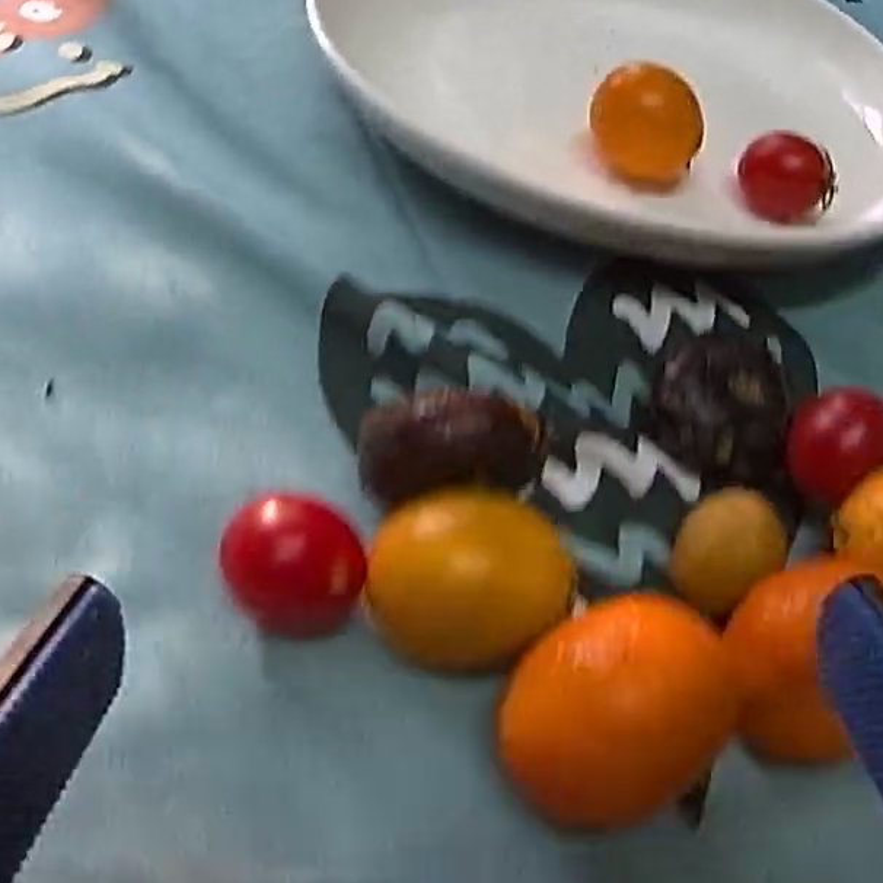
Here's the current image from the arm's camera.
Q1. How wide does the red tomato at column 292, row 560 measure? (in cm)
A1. Close to 3.0 centimeters.

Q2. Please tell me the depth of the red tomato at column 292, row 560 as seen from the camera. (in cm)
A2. It's roughly 16.9 centimeters from the lens.

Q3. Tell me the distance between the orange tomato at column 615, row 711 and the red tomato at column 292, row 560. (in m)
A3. My estimate is 0.068 meters.

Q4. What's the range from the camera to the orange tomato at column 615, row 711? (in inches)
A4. I'd say 5.5 inches.

